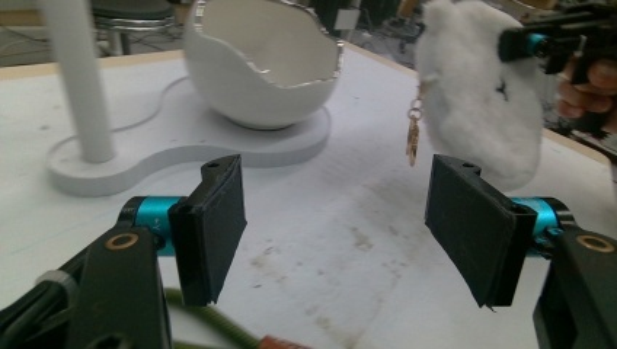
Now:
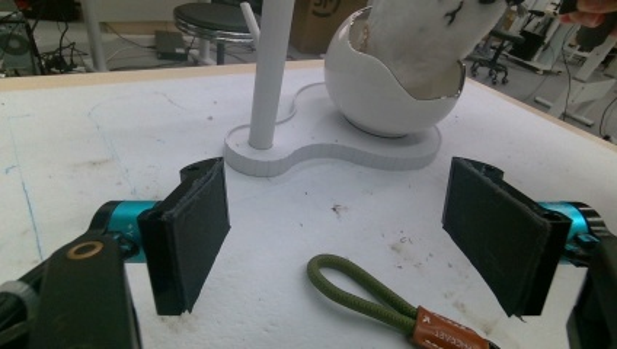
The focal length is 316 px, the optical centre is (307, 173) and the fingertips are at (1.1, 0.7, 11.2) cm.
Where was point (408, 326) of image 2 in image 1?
out of view
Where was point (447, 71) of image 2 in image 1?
[323, 50]
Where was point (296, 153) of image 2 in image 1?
[146, 162]
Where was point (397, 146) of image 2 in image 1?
[279, 138]
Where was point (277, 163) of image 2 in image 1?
[116, 178]
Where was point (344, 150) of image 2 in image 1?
[212, 151]
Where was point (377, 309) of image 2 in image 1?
out of view
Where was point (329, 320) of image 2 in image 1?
out of view
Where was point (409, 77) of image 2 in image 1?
[283, 60]
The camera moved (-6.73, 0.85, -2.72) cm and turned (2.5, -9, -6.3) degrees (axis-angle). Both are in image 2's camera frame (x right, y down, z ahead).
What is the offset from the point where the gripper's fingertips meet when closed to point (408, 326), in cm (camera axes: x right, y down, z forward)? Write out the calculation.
In image 1: out of view, so can't triangulate
Depth by eye: about 16.4 cm
Right of the camera = (x - centre x) * depth / focal length = (408 - 307) * 16.4 / 316 = 5.2 cm
Down from the camera = (y - centre y) * depth / focal length = (326 - 173) * 16.4 / 316 = 7.9 cm
From the fingertips = (right, down, depth) - fingertips = (5.2, 7.9, 16.4) - (1.1, 0.7, 11.2) = (4.1, 7.2, 5.2) cm
Would the fingertips close on that exact spot? no
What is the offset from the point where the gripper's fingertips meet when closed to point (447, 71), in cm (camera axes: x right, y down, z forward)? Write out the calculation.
In image 1: (323, 50)
Lens distortion: small
Corrected for the turn = (323, 50) rotated by (-2.5, 9, 6.3) degrees = (386, 68)
Disparity in x = 386 - 447 = -61 px
Pixels from centre = 386 - 307 = 79 px
Depth = (focal length * move right - pixels from centre * move ahead) / disparity = (316 * (-6.73) - 79 * (-2.72)) / (-61) = (-2126.68 - (-214.88)) / (-61) = -1911.8 / (-61) = 31.3 cm
Right of the camera = (x - centre x) * depth / focal length = (447 - 307) * 31.3 / 316 = 13.9 cm
Down from the camera = (y - centre y) * depth / focal length = (71 - 173) * 31.3 / 316 = -10.1 cm
From the fingertips = (right, down, depth) - fingertips = (13.9, -10.1, 31.3) - (1.1, 0.7, 11.2) = (12.8, -10.8, 20.1) cm
Would the fingertips close on that exact spot? no
